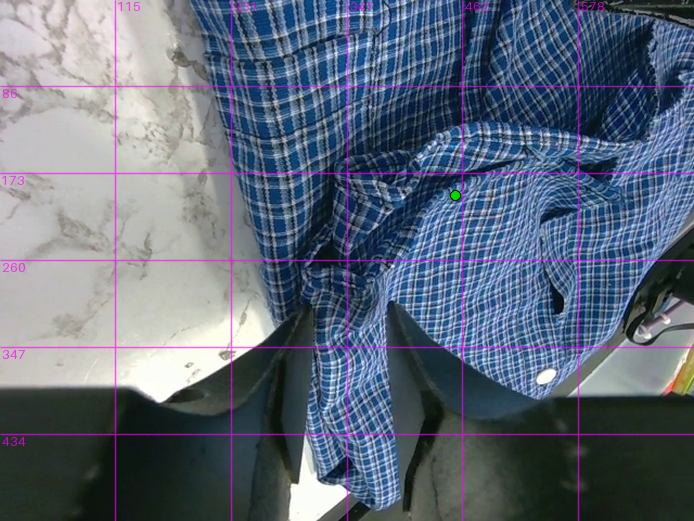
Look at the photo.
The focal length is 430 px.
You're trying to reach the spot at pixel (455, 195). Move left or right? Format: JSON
{"answer": "right"}
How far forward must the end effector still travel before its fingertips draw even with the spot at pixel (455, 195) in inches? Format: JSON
{"answer_in": 1.2}
